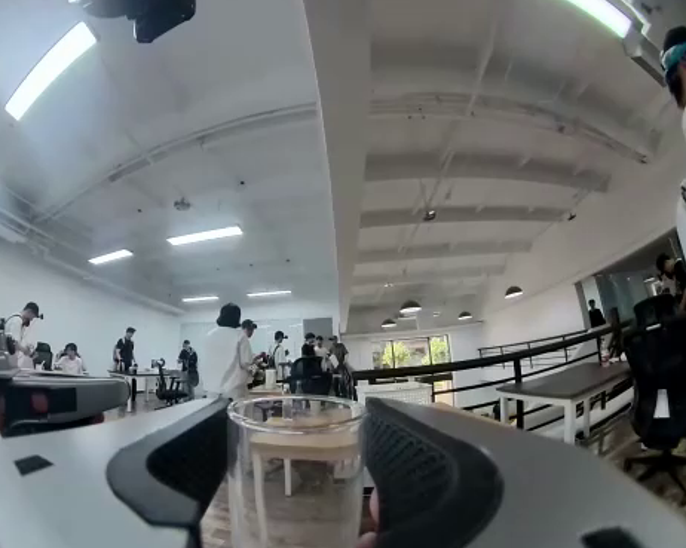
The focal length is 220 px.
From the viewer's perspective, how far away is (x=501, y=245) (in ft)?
19.633

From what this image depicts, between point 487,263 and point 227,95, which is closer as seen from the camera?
point 227,95

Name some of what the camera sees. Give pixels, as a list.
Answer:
- cup [294, 524]

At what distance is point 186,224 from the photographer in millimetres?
3674

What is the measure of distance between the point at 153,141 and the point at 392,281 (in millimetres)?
6561

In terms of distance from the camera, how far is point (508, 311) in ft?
20.838

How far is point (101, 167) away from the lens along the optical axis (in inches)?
68.16

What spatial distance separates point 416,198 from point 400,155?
4.091 ft

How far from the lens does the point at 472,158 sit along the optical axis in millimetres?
3082

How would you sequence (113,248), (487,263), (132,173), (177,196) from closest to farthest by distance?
(132,173) → (177,196) → (113,248) → (487,263)

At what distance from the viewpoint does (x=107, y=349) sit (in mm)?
3501

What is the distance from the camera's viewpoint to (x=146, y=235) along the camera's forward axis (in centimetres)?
362.1

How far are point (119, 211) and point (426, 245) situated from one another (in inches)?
267.91

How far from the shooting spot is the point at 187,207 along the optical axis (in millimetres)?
2180

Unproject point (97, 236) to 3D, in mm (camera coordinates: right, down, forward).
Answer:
(-5250, -961, 3163)

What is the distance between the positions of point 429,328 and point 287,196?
238.84 inches

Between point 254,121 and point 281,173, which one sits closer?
point 254,121

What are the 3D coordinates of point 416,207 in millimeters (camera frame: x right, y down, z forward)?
(1439, -1290, 4360)
